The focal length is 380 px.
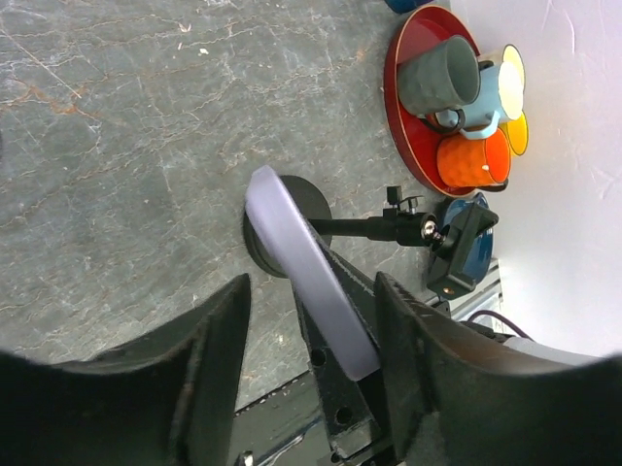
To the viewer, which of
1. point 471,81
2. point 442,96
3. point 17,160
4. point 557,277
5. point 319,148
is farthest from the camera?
point 557,277

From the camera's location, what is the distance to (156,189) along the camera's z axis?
1.083ft

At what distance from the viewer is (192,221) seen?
351 mm

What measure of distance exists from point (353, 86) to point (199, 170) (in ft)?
0.816

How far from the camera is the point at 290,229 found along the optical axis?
0.356ft

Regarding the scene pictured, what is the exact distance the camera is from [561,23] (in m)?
0.597

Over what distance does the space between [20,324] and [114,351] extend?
0.256 metres

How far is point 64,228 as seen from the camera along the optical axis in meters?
0.284

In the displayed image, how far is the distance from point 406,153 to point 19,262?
18.01 inches

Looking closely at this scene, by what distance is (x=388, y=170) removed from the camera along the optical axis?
539 millimetres

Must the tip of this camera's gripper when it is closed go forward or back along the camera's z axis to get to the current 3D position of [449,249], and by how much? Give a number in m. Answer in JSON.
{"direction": "forward", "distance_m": 0.136}

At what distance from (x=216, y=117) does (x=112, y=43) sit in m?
0.102

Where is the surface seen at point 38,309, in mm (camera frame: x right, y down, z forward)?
(-202, 54, 273)

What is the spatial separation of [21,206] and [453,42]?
50.5cm

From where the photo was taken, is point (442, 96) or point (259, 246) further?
point (442, 96)

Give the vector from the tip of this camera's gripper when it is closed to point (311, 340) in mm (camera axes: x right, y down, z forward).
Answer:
(-1, 36, 45)

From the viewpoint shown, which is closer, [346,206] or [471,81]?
[346,206]

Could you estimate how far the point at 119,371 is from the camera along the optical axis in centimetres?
5.8

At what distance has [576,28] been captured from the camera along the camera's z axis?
1.917ft

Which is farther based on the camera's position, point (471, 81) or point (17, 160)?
point (471, 81)

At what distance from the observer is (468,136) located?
21.92 inches

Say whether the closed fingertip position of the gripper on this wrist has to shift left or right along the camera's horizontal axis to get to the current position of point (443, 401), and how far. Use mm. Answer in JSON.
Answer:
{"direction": "right", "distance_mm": 25}

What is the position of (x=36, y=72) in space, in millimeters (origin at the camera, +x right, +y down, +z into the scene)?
(-205, -118, 275)

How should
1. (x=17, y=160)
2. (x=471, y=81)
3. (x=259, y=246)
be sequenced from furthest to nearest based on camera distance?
(x=471, y=81) > (x=259, y=246) > (x=17, y=160)

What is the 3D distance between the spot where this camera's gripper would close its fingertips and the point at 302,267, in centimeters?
3.9

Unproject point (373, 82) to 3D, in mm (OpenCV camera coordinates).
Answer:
(79, -210, 523)
